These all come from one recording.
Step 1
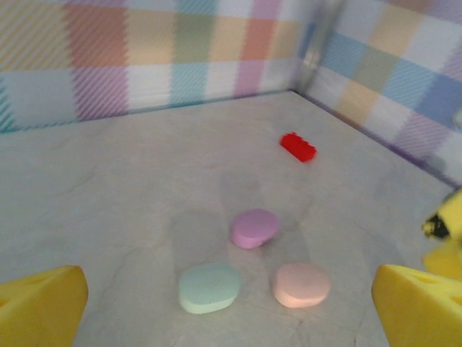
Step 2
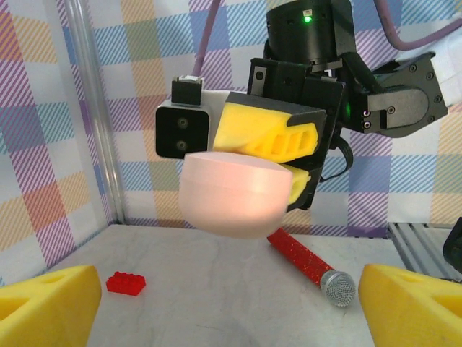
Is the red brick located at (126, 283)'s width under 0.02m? nope
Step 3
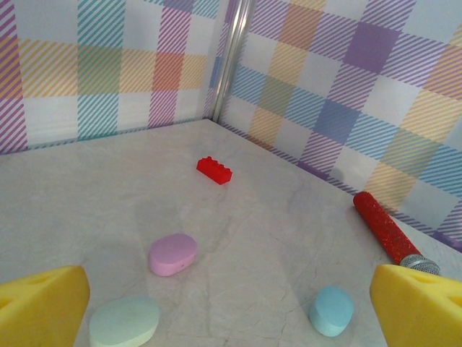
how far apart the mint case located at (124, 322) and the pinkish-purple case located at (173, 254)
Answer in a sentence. distance from the mint case located at (124, 322) to the pinkish-purple case located at (173, 254) is roughly 0.092m
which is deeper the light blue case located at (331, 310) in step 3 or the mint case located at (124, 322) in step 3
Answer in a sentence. Between the light blue case located at (331, 310) in step 3 and the mint case located at (124, 322) in step 3, the one lying at greater depth is the light blue case.
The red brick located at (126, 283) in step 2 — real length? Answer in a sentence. In the real world, the longest dimension of the red brick located at (126, 283) in step 2 is about 0.070m.
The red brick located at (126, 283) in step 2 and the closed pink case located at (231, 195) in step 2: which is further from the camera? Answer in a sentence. When the red brick located at (126, 283) in step 2 and the closed pink case located at (231, 195) in step 2 are compared by camera distance, the farther is the red brick.
